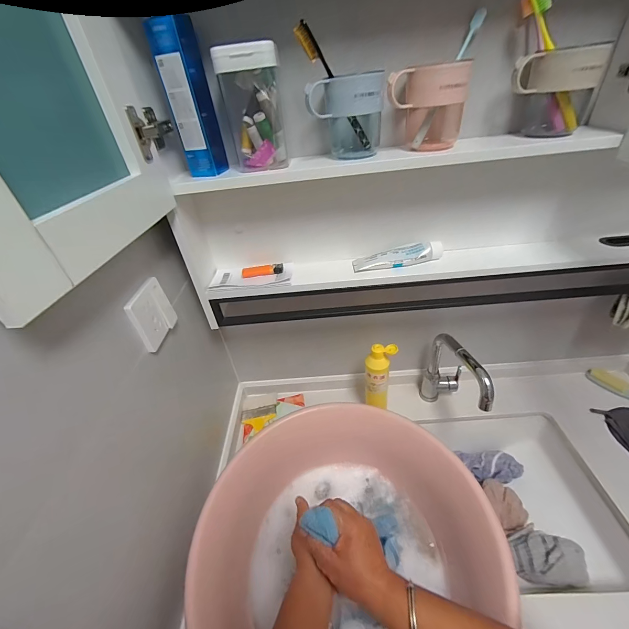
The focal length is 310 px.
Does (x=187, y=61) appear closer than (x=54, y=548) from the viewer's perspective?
No

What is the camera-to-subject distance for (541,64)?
0.423 metres

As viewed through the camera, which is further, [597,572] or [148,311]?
[597,572]

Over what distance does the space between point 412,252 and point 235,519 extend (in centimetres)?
55.6

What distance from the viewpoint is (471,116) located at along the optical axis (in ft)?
1.677

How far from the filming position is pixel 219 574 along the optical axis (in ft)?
1.456

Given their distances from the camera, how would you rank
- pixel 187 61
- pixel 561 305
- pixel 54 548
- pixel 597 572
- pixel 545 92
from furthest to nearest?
pixel 561 305 → pixel 597 572 → pixel 545 92 → pixel 187 61 → pixel 54 548

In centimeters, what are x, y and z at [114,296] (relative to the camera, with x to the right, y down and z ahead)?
(-26.7, -2.3, 40.8)

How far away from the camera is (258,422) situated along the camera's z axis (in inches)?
31.17

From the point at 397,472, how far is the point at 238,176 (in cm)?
59.3

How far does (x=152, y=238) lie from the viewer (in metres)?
0.499

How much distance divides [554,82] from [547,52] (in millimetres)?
39

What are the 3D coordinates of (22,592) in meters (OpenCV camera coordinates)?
(-0.253, 0.241, 0.266)

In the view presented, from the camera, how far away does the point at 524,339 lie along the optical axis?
0.881 metres

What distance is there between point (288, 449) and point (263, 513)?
11.2 centimetres

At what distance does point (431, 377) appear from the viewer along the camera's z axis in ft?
2.529

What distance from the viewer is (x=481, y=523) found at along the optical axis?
439mm

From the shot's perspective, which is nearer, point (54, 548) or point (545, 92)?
point (54, 548)

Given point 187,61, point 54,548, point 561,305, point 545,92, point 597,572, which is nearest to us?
point 54,548

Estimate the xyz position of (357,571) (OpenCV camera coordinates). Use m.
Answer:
(0.051, 0.302, 0.361)

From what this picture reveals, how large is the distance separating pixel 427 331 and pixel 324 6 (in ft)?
2.214

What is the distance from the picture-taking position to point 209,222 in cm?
58.1

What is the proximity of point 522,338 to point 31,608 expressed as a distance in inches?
41.81
